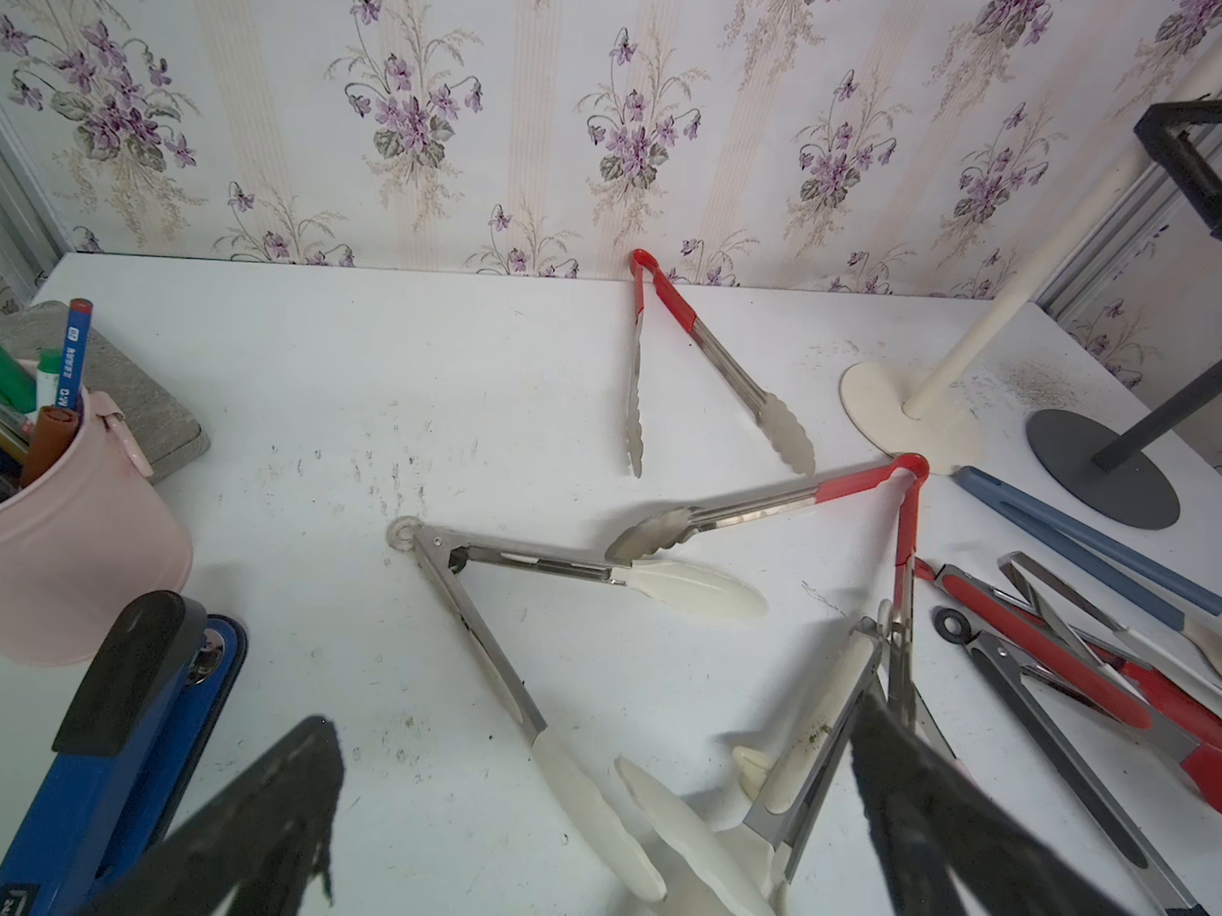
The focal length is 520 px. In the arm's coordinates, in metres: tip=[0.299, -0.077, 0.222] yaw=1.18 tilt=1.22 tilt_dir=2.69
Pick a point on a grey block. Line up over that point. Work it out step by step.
Grey block: at (164, 425)
Spot straight below the gripper: (529, 874)
Gap right in the picture ≈ -0.250 m
Gap up in the picture ≈ 0.204 m
Picture right, in the arm's axes = (cos(yaw), sin(yaw)) = (cos(1.18), sin(1.18)) = (0.381, 0.925)
Picture up, in the arm's axes = (-sin(yaw), cos(yaw)) = (-0.925, 0.381)
Move = gap right * picture right + gap up * picture up = -0.250 * (0.381, 0.925) + 0.204 * (-0.925, 0.381) = (-0.284, -0.154) m
Goal = tip + move = (0.299, -0.077) + (-0.284, -0.154) = (0.015, -0.231) m
Length of the move = sqrt((-0.284)^2 + (-0.154)^2) = 0.323 m
Already lined up (within 0.02 m)? 0.323 >= 0.02, so no
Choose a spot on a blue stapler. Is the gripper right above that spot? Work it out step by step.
Blue stapler: at (159, 678)
Spot straight below the gripper: (529, 874)
Gap right in the picture ≈ -0.167 m
Gap up in the picture ≈ 0.056 m
Picture right, in the arm's axes = (cos(yaw), sin(yaw)) = (cos(1.18), sin(1.18)) = (0.381, 0.925)
Picture up, in the arm's axes = (-sin(yaw), cos(yaw)) = (-0.925, 0.381)
Move = gap right * picture right + gap up * picture up = -0.167 * (0.381, 0.925) + 0.056 * (-0.925, 0.381) = (-0.115, -0.133) m
Goal = tip + move = (0.299, -0.077) + (-0.115, -0.133) = (0.184, -0.210) m
Length of the move = sqrt((-0.115)^2 + (-0.133)^2) = 0.176 m
Lined up (within 0.02 m)? 0.176 >= 0.02, so no
